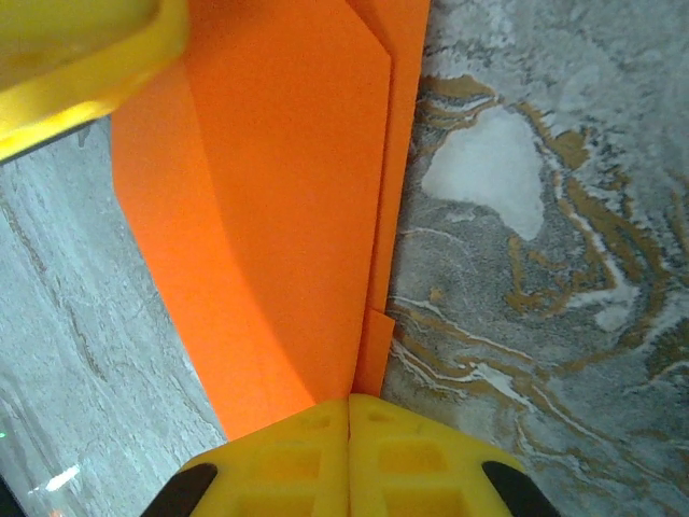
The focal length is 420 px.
L/R of the orange paper @ 252,178 w.r.t. gripper = left
approach-axis distance from the fingertips to the orange paper @ 252,178 = 24 mm
